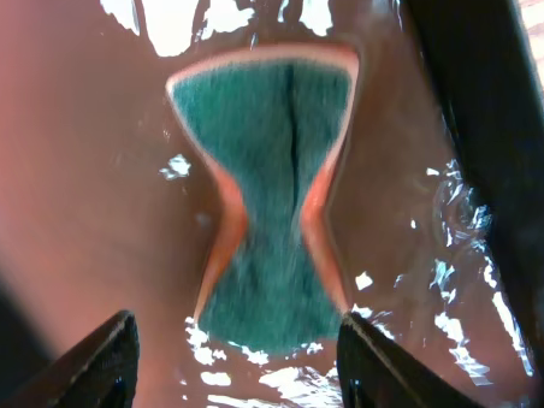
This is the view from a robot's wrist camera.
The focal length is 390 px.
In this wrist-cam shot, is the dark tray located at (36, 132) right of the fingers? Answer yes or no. no
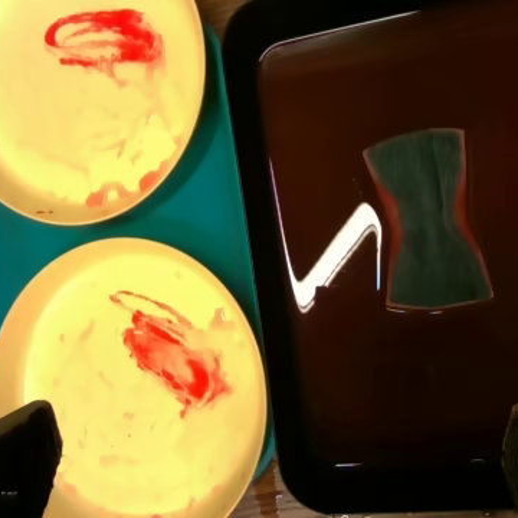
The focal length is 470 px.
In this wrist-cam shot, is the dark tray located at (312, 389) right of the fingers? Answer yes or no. yes
